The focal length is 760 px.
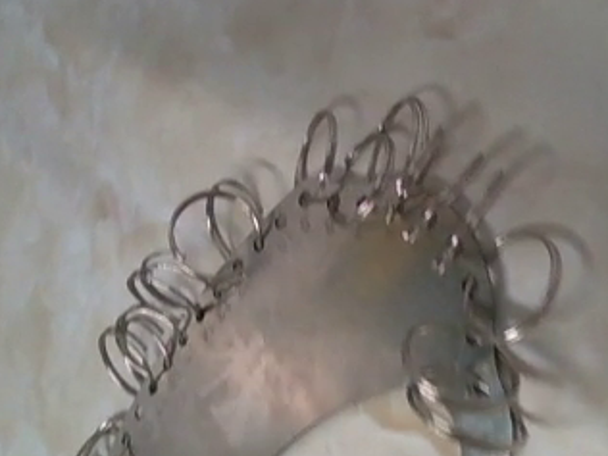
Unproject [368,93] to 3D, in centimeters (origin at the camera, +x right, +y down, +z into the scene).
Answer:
(1.6, -3.2, 18.1)

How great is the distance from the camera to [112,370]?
0.808 feet

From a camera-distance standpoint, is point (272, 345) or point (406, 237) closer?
point (406, 237)

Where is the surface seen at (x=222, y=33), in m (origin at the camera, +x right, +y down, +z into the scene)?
(-0.023, -0.058, 0.230)

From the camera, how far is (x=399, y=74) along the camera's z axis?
174 millimetres

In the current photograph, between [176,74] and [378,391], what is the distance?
0.13 meters

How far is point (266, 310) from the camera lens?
0.20 metres

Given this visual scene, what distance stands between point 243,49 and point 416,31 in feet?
0.21

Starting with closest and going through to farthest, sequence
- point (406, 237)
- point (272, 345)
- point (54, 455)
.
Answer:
point (406, 237), point (272, 345), point (54, 455)

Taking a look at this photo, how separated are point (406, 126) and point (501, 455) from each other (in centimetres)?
7.4

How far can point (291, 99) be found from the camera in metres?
0.20

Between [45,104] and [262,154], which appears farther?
[45,104]

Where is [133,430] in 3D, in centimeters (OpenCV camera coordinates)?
(-5.0, 6.0, 23.4)

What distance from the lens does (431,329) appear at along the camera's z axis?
0.513 ft

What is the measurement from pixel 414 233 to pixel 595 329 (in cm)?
4.7

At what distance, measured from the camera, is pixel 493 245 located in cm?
14.8

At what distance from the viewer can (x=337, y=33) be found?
192 mm

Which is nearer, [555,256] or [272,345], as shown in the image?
[555,256]

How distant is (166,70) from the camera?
0.820 ft

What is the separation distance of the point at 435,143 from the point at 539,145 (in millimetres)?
26

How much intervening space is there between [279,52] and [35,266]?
0.469 feet

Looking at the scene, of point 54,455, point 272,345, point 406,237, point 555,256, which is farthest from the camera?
point 54,455

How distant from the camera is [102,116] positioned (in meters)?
0.28
